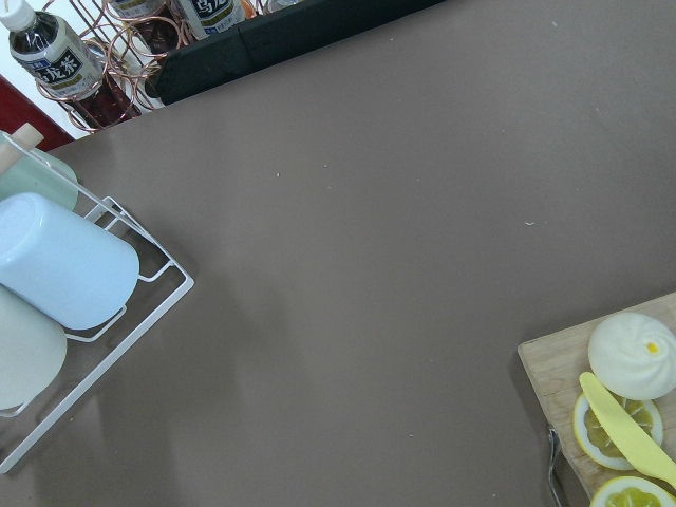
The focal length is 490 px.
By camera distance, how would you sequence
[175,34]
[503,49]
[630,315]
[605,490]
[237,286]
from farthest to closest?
[175,34] → [503,49] → [237,286] → [630,315] → [605,490]

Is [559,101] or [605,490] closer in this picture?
[605,490]

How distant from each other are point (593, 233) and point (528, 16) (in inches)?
9.40

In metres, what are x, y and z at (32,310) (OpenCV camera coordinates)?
(-0.206, 0.036, 0.330)

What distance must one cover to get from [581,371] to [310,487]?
0.218 m

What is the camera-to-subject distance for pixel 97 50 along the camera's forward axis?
579mm

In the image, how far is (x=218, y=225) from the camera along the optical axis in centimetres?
46.3

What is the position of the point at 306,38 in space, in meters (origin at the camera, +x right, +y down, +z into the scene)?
(-0.033, -0.224, 0.505)

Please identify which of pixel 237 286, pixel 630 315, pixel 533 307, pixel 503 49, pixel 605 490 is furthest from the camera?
pixel 503 49

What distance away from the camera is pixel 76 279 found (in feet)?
1.064

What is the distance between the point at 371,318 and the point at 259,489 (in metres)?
0.158

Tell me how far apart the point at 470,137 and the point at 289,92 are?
7.42 inches

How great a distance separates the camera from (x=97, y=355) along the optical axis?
1.430ft

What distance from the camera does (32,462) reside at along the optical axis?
0.411 metres

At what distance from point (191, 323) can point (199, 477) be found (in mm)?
126

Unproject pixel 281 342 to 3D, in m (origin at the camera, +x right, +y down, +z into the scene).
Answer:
(-0.048, 0.073, 0.414)

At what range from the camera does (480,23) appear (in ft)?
1.631

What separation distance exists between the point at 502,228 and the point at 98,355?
0.370m

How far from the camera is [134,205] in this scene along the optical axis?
48.6 cm

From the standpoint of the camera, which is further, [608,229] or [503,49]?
[503,49]

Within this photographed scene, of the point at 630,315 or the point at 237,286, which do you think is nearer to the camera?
the point at 630,315

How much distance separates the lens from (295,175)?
46.9cm

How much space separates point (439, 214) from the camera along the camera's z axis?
432 millimetres
